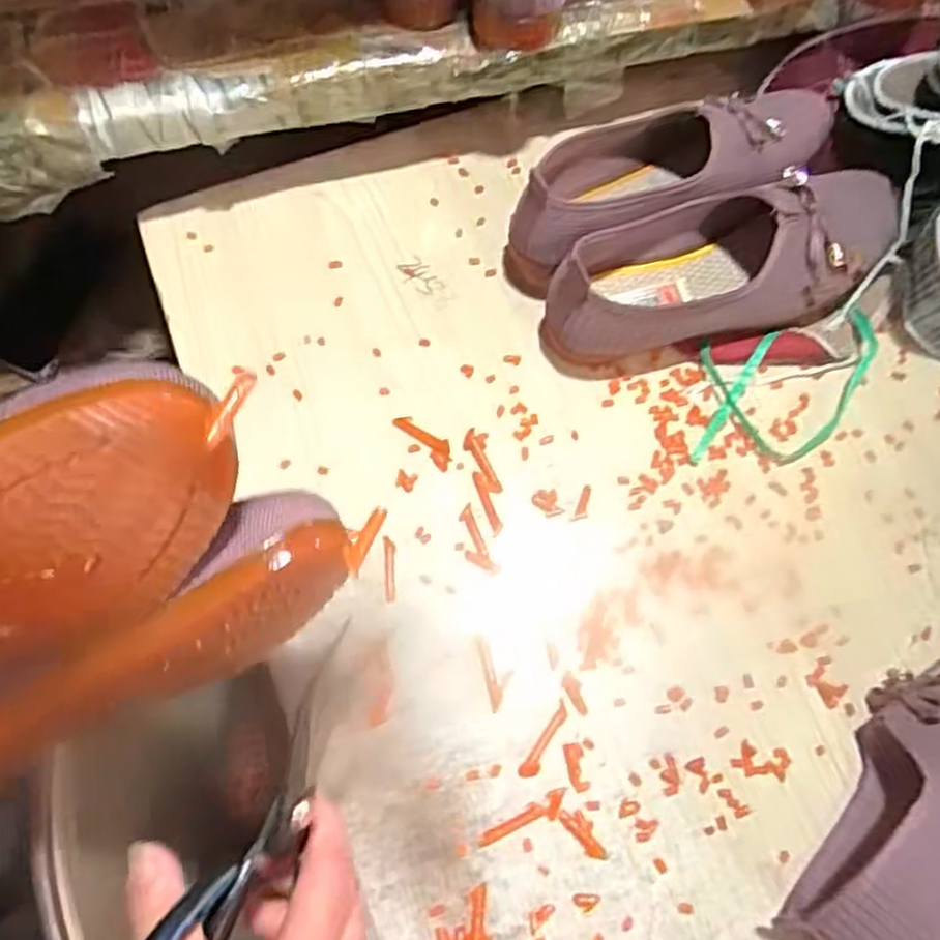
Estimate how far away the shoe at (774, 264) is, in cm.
52.0
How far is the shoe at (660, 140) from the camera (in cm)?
54.8
